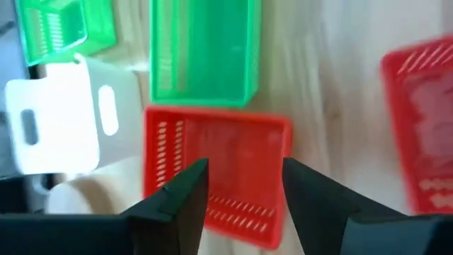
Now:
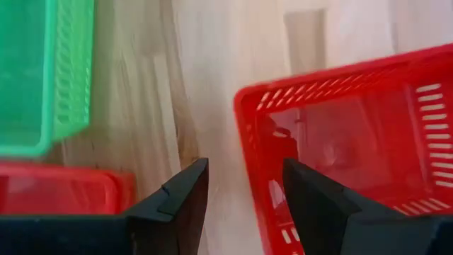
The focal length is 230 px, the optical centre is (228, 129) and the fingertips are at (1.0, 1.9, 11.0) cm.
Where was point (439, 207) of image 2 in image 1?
out of view
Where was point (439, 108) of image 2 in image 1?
out of view
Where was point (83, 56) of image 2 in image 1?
[257, 40]
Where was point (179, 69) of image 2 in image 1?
[325, 41]
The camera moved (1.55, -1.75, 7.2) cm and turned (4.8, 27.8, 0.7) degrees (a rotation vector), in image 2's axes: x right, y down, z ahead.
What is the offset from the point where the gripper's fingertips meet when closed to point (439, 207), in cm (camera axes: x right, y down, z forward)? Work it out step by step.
Match in image 1: out of view, so can't triangulate
Depth by eye ≈ 18.1 cm
Right of the camera ≈ 16.9 cm
Down from the camera ≈ 6.2 cm
From the fingertips = (right, down, depth) - fingertips = (16.9, 6.2, 18.1) - (1.0, 1.9, 11.0) = (15.9, 4.3, 7.1) cm
Between the fingers? no
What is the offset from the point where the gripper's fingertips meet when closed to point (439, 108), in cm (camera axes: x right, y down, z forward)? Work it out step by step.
Match in image 1: out of view, so can't triangulate
Depth by eye ≈ 17.9 cm
Right of the camera ≈ 16.7 cm
Down from the camera ≈ -1.6 cm
From the fingertips = (right, down, depth) - fingertips = (16.7, -1.6, 17.9) - (1.0, 1.9, 11.0) = (15.7, -3.5, 6.9) cm
Between the fingers? no
